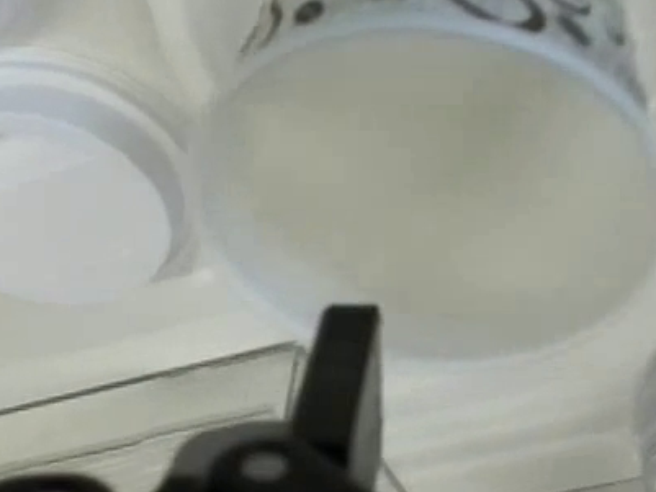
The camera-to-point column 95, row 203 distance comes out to 0.353 metres.
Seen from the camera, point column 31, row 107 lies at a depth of 0.335 metres.
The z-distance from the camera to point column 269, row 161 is 0.206 metres.
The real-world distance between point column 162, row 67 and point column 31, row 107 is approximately 0.036 metres.
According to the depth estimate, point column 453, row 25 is 0.182 metres from the camera.
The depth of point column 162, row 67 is 0.336 metres.
